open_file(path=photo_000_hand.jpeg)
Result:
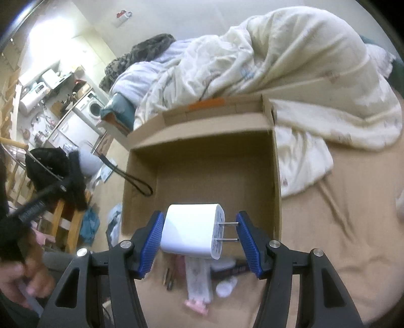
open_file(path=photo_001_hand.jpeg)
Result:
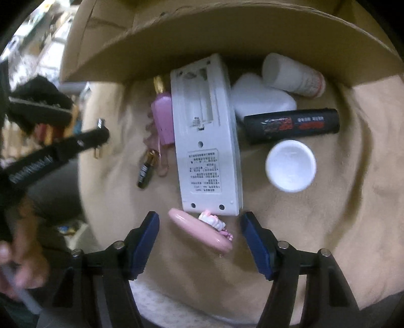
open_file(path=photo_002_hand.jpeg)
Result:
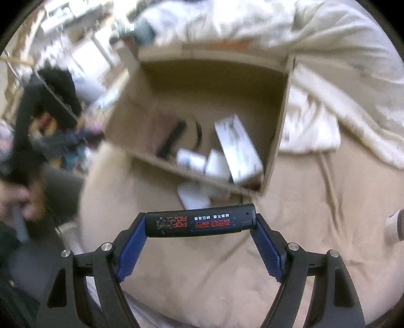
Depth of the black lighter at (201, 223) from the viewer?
The black lighter at (201, 223) appears at a camera distance of 10.5 cm.

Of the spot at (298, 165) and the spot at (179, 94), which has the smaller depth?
Of the spot at (298, 165) and the spot at (179, 94), the one in front from the camera's view is the spot at (298, 165).

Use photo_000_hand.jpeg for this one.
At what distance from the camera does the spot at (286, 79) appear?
The camera is separated from the spot at (286, 79) by 30.6 cm.

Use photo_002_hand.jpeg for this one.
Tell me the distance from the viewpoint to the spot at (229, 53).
Seen from the camera, the spot at (229, 53) lies at a depth of 30.0 cm.

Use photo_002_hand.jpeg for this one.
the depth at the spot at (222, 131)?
The range from the camera to the spot at (222, 131) is 26.4 cm.

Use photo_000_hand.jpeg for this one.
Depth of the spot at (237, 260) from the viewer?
The spot at (237, 260) lies at roughly 25.3 cm from the camera.

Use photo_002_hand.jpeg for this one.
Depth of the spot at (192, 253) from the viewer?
The distance from the camera to the spot at (192, 253) is 23.4 cm.

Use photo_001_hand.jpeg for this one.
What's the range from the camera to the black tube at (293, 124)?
The black tube at (293, 124) sits 8.4 cm from the camera.

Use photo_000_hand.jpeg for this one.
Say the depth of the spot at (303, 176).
The image puts the spot at (303, 176) at a depth of 25.8 cm.

